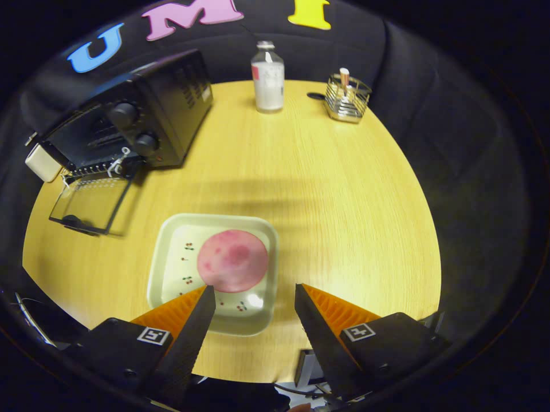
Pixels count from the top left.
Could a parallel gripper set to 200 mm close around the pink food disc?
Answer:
yep
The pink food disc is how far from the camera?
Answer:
204 mm
